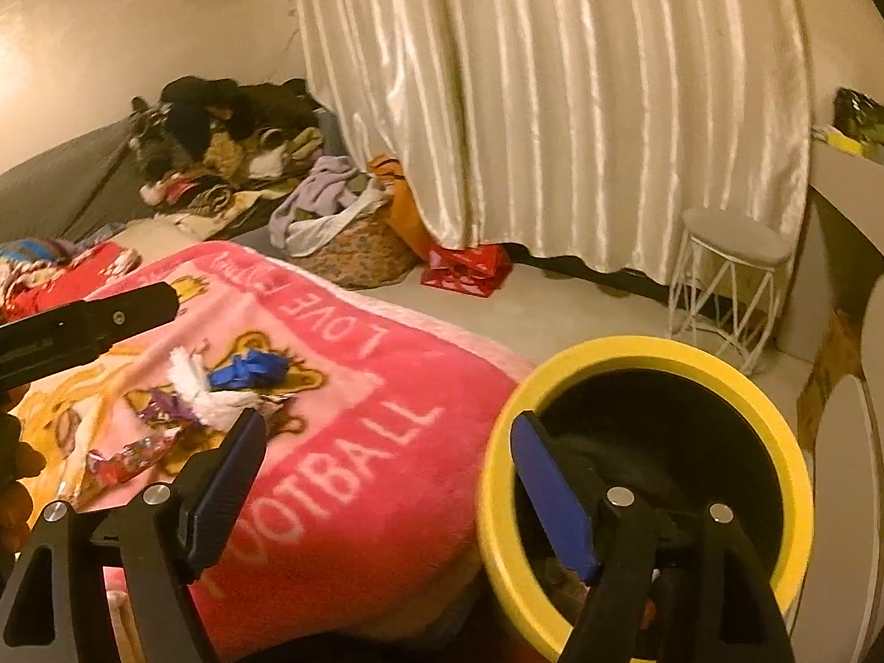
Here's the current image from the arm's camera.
width (the red bag at pixel (478, 270)) = 18 cm
distance between the red bag at pixel (478, 270) and the laundry basket at pixel (660, 398) = 125 cm
